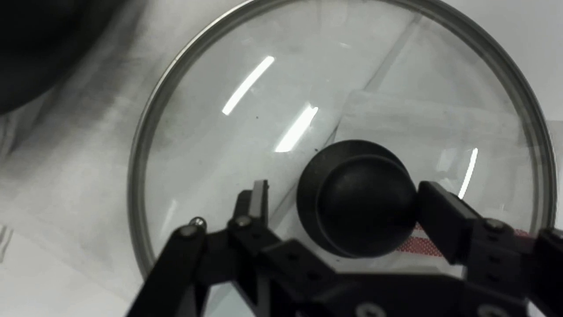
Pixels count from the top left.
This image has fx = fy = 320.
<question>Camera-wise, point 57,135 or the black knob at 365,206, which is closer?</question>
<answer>the black knob at 365,206</answer>
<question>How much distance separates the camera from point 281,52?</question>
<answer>19.8 centimeters</answer>
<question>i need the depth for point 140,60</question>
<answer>19.4 centimeters</answer>
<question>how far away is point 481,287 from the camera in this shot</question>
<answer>8.2 centimeters</answer>
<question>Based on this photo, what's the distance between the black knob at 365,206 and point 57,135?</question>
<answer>18.2 centimeters</answer>
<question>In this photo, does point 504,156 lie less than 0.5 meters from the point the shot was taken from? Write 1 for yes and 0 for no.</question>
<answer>1</answer>
